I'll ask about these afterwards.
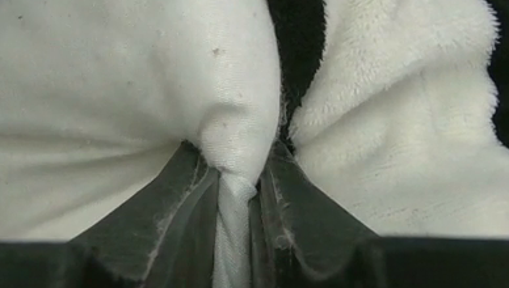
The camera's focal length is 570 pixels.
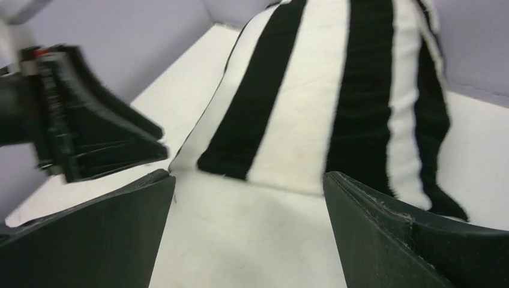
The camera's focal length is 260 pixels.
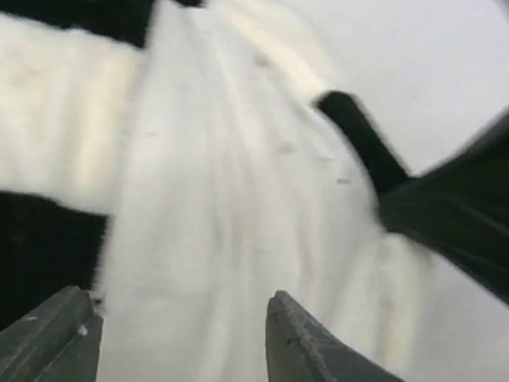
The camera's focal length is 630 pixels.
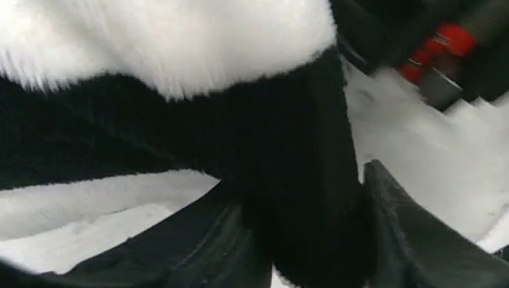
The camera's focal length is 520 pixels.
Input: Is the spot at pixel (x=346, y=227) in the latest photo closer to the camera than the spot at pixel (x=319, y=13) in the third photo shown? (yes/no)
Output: yes
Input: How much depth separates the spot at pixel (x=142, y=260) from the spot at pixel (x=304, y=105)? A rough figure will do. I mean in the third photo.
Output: around 5 centimetres
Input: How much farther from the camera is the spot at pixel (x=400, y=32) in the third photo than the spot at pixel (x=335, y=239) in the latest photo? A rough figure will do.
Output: 49 centimetres
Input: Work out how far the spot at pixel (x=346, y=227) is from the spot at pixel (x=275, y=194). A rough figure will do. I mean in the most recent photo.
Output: around 2 centimetres
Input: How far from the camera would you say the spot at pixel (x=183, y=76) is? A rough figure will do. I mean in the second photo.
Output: around 61 centimetres
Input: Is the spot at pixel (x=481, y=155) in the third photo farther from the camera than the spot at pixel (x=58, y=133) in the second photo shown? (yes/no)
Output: yes
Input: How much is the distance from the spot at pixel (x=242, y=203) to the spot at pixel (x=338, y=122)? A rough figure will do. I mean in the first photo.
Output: around 4 centimetres
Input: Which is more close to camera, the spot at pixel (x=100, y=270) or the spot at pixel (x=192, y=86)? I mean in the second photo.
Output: the spot at pixel (x=100, y=270)
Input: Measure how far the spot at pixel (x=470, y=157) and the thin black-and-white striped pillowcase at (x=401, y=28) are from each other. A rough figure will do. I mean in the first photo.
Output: around 3 centimetres
